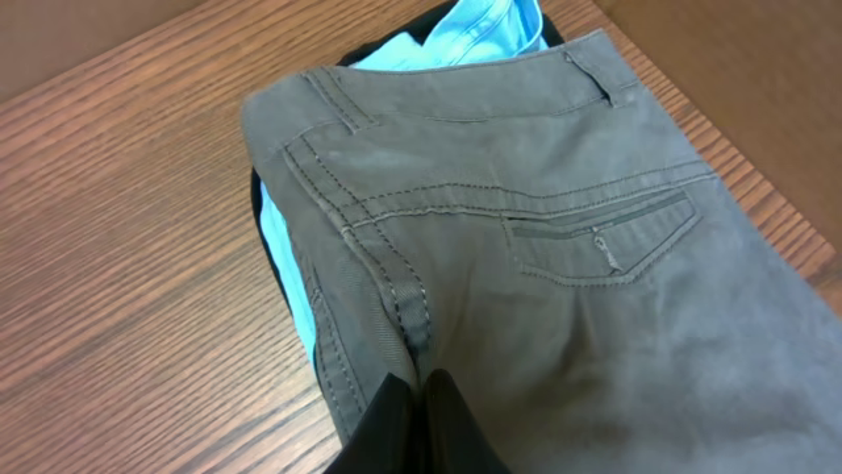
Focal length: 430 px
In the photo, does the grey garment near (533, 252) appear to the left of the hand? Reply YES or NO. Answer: NO
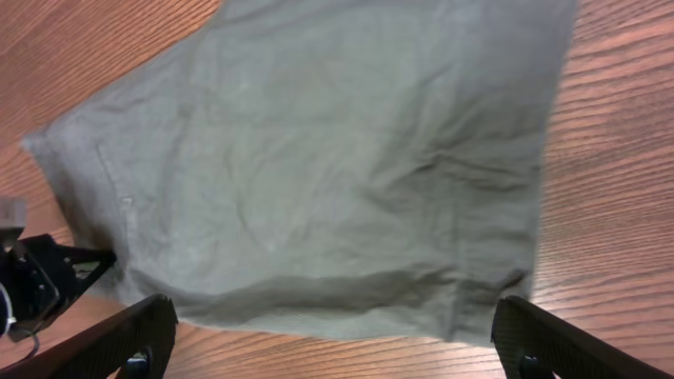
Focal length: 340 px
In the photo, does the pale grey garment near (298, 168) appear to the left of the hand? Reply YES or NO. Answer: YES
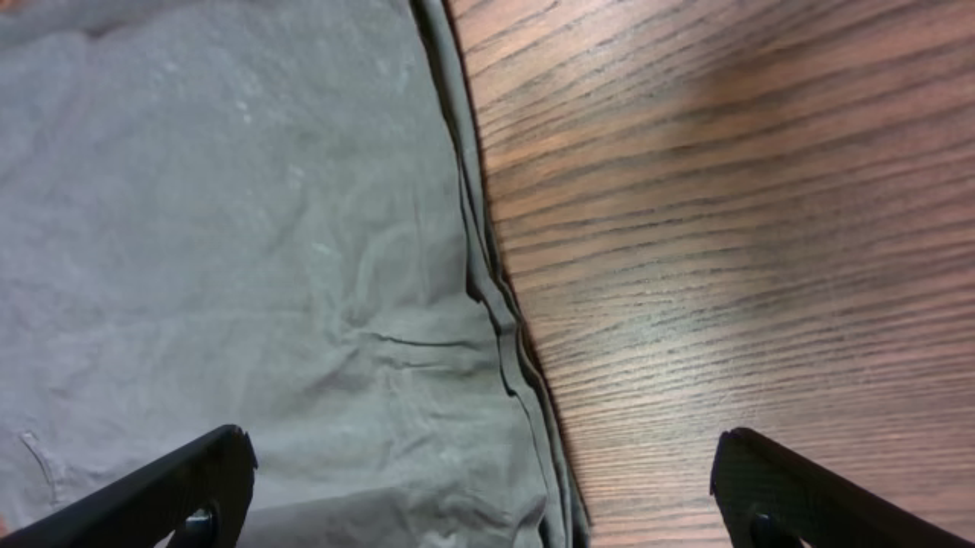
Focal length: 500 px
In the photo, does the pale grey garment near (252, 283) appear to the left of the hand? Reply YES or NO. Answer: YES
